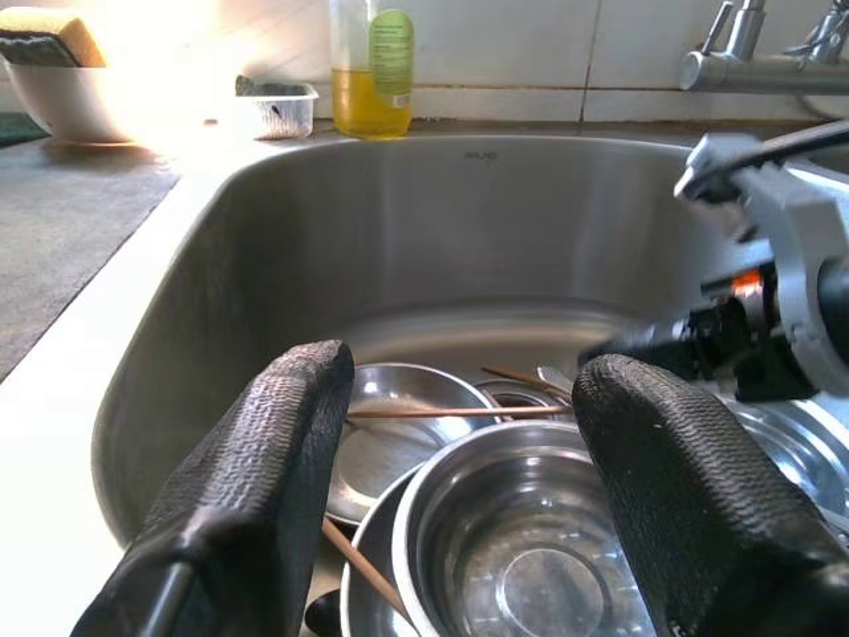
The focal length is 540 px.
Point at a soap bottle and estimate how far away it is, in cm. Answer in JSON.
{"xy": [369, 29], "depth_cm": 43.1}
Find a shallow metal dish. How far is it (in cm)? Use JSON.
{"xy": [378, 450], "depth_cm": 41.7}
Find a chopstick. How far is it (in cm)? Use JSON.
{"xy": [358, 560], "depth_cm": 25.9}
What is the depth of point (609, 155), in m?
0.505
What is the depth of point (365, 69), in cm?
44.3
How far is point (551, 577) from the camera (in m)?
0.287
